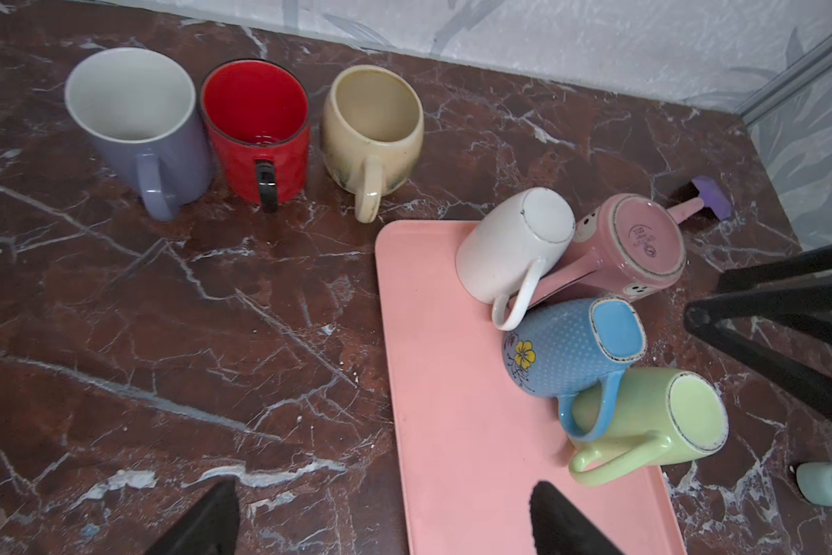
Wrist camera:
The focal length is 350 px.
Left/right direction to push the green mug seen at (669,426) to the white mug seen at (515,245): left.
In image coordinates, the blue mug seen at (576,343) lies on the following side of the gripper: right.
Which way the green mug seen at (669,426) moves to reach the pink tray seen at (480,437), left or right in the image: left.
